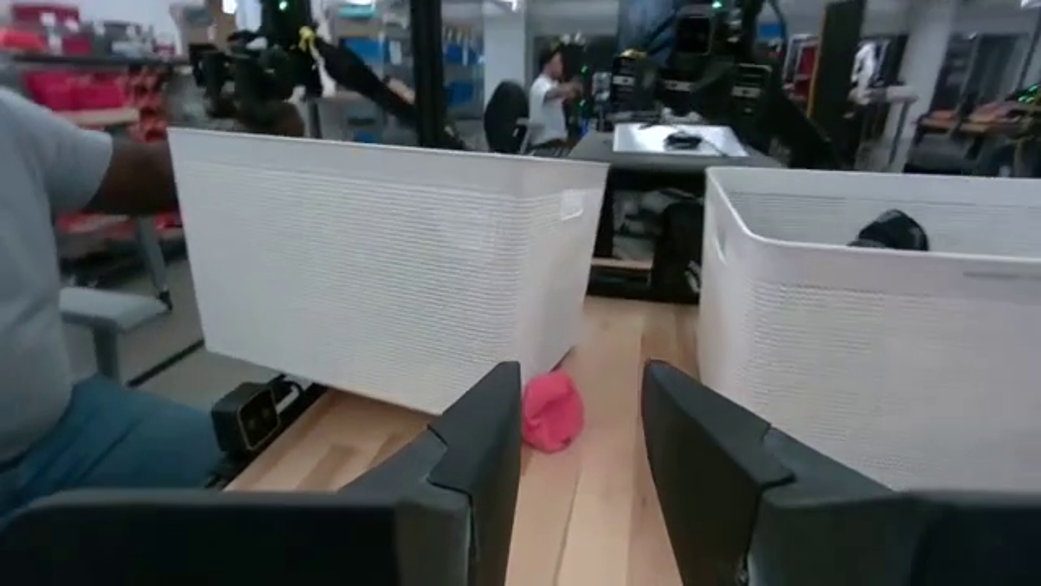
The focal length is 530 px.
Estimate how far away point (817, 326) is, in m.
0.324
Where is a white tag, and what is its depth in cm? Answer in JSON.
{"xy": [573, 202], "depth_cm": 48.7}
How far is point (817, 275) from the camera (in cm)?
31.0
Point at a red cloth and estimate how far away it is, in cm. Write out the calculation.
Location: (555, 414)
Edges: (553, 371), (553, 451)
Size in pixels = 451 - 371 = 80 px
Physical size: about 7.2 cm
Depth = focal length * physical size / size in pixels = 530 * 7.2 / 80 = 47.7 cm
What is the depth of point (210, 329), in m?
0.515
